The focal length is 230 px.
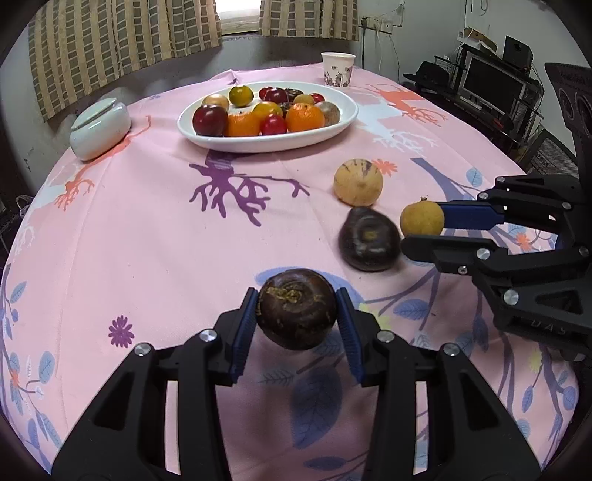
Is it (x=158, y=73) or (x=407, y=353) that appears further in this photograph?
(x=158, y=73)

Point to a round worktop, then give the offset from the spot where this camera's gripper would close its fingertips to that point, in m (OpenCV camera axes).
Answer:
(147, 229), offset (-0.135, -0.039, 0.045)

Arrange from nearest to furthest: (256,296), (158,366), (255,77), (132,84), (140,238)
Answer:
1. (158,366)
2. (256,296)
3. (140,238)
4. (255,77)
5. (132,84)

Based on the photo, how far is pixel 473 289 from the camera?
0.142 m

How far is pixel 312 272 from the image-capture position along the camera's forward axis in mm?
119

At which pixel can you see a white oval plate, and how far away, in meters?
(343, 110), 0.294 meters

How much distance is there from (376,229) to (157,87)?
109.3cm

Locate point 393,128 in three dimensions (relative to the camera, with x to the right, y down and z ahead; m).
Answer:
(0.149, -0.162, 0.296)

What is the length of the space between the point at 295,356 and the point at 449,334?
0.109 metres

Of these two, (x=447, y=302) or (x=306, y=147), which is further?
(x=306, y=147)

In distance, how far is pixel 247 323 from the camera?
0.296 ft

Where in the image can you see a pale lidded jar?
(99, 129)

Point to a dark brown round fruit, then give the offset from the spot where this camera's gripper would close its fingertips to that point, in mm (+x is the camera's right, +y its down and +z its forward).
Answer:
(296, 309), offset (1, 0, -29)

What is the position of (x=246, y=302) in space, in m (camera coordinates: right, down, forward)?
(-0.023, 0.031, 0.100)

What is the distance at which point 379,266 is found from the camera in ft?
0.481

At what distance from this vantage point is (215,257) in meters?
0.162

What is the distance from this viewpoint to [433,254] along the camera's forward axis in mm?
101

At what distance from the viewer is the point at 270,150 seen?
22.4cm

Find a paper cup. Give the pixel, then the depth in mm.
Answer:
(339, 68), 365 mm

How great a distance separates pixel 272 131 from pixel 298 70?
40.7 cm

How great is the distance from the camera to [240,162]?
23.3 centimetres

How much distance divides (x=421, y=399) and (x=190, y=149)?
0.341m
